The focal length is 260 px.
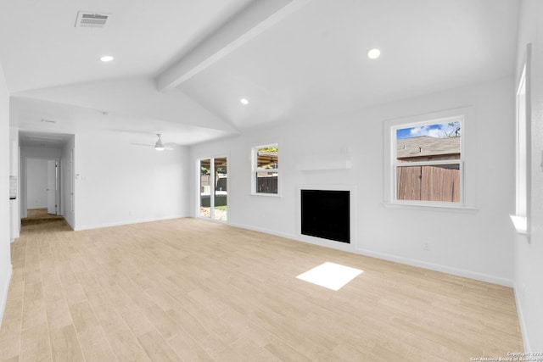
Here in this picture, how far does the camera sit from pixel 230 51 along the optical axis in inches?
125

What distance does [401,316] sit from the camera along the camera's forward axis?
2.34 metres

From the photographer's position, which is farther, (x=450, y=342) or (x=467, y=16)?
(x=467, y=16)

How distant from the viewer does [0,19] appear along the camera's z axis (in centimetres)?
185

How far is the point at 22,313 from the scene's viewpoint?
2.41m

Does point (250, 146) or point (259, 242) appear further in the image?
point (250, 146)

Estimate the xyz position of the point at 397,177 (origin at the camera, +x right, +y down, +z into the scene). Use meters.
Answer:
(1.94, -0.05, 3.94)

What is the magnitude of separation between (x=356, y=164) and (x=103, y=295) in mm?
3908

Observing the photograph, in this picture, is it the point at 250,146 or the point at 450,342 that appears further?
the point at 250,146

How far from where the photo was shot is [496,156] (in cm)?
304

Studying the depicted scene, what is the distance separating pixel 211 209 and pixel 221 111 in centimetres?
335

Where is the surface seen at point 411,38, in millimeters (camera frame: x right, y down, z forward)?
(1513, -1536, 2756)

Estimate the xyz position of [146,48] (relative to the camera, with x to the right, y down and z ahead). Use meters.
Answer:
(-1.61, -1.70, 3.28)

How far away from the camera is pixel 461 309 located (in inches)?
97.0

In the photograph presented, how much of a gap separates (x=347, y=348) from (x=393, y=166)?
282cm

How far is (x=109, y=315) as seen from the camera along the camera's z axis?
2361 mm

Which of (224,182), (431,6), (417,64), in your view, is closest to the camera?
(431,6)

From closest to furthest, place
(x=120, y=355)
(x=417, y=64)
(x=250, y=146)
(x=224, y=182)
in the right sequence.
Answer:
(x=120, y=355) → (x=417, y=64) → (x=250, y=146) → (x=224, y=182)

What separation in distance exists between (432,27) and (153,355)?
3807 mm

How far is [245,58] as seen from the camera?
12.1 feet

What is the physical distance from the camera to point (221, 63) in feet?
13.0

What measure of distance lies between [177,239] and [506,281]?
5300 millimetres

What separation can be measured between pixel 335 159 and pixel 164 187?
579 cm
